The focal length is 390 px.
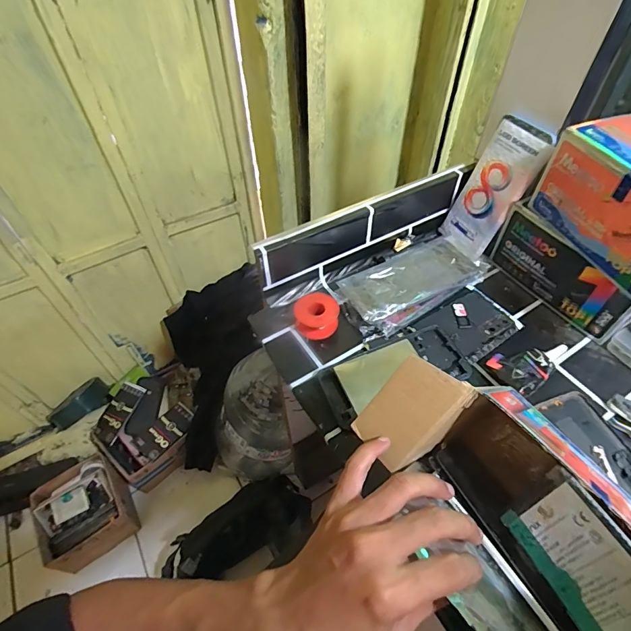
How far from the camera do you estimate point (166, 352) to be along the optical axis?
1259mm

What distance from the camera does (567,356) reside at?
44.8 cm

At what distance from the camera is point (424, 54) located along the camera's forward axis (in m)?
0.852

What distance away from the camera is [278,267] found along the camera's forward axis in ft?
1.555

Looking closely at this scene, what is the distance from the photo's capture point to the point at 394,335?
0.460 meters

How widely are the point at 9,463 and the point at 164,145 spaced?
3.077 ft

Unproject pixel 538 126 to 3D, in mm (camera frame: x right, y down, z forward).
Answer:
(266, -225, 460)

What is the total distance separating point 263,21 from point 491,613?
0.838m

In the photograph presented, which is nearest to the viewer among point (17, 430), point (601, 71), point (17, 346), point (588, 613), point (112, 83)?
point (588, 613)

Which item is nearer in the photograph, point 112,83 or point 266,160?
point 112,83

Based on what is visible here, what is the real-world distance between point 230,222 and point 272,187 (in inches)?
5.90

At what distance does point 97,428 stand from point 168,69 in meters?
0.935

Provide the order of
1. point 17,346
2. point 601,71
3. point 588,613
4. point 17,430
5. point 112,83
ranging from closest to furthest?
point 588,613, point 601,71, point 112,83, point 17,346, point 17,430

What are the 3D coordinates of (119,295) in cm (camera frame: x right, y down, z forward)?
(-52.2, -5.3, 103.0)

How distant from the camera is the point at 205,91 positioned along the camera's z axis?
2.755ft

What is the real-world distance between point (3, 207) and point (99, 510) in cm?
72.6

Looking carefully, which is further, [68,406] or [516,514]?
[68,406]

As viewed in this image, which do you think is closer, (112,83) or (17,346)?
(112,83)

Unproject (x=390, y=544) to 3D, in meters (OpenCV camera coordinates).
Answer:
(0.043, 0.132, 0.222)

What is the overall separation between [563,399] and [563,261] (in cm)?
15.9

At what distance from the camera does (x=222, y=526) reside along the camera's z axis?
2.804ft

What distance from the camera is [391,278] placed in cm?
49.0

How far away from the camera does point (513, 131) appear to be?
474mm
